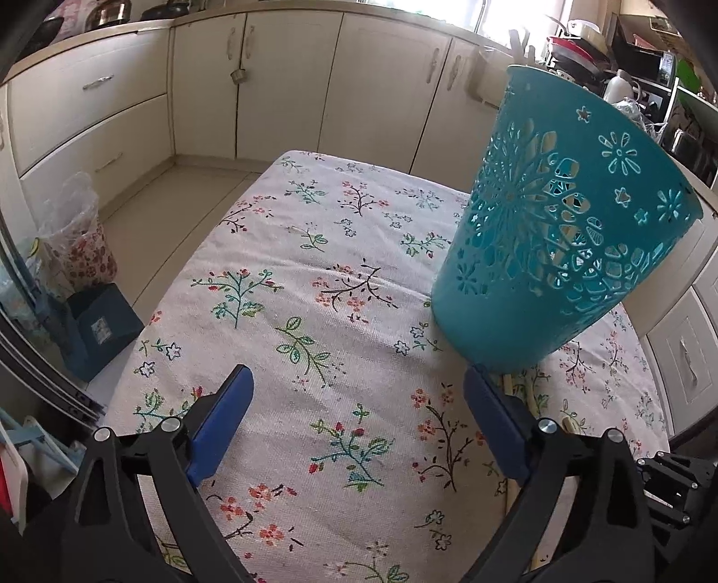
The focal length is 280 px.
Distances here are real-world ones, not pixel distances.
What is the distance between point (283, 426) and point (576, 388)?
21.4 cm

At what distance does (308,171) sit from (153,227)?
2.780 feet

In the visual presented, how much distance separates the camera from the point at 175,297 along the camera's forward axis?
143mm

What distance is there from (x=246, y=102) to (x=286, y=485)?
3.859 feet

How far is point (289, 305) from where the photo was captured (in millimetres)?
159

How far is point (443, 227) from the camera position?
256mm

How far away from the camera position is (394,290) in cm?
18.7

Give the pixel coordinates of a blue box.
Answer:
(98, 323)

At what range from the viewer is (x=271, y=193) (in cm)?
23.1

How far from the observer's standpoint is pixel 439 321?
0.572 ft

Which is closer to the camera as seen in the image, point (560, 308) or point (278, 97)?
point (560, 308)

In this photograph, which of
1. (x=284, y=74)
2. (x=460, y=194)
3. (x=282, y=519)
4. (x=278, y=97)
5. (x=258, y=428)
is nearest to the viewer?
(x=282, y=519)

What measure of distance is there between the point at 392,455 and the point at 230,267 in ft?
0.483

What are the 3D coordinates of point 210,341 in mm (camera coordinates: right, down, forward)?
(-79, 27, 132)

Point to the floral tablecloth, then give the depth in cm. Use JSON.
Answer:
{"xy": [313, 278], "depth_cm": 17.8}

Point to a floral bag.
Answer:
[80, 252]

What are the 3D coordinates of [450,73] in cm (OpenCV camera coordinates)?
(31.3, -73.0, 67.3)

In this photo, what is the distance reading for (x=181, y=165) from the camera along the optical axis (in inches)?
41.71

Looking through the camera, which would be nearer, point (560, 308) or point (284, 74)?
point (560, 308)

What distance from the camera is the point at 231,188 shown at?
0.990m

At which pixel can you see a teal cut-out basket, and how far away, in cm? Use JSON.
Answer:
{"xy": [560, 233], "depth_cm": 8.6}
